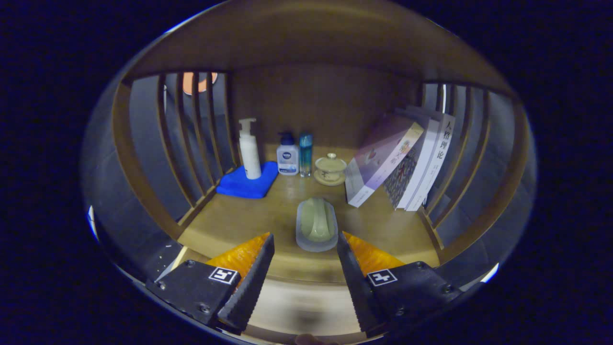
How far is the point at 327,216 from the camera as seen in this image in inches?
10.15

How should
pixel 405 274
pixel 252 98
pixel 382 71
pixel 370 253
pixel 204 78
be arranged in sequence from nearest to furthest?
pixel 405 274 < pixel 370 253 < pixel 204 78 < pixel 382 71 < pixel 252 98

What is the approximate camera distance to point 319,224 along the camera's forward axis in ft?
0.783

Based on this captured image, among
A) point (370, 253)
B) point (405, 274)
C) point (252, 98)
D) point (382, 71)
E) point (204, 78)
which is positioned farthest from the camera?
point (252, 98)

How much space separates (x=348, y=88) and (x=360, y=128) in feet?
0.419

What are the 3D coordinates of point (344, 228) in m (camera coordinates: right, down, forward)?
(0.065, 0.121, 0.281)

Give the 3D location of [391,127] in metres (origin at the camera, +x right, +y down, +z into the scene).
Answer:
(0.175, -0.118, 0.287)

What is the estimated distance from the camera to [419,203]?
11.85 inches

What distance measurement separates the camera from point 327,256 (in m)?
0.223

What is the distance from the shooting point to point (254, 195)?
1.146ft

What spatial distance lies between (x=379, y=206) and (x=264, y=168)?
337mm

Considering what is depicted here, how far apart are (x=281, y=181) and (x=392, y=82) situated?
0.440 metres

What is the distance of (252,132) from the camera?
0.364 meters

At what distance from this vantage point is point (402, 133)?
23.9 cm

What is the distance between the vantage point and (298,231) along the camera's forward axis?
26.1 cm

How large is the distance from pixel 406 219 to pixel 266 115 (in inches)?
18.46

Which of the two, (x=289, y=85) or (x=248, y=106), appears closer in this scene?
(x=289, y=85)

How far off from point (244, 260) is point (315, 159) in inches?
15.45

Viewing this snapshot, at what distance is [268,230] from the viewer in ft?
0.892

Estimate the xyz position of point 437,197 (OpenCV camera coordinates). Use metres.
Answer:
(0.276, 0.058, 0.247)

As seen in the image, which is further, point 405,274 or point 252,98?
point 252,98

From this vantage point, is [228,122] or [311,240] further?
[228,122]

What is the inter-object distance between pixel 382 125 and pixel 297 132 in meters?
0.227
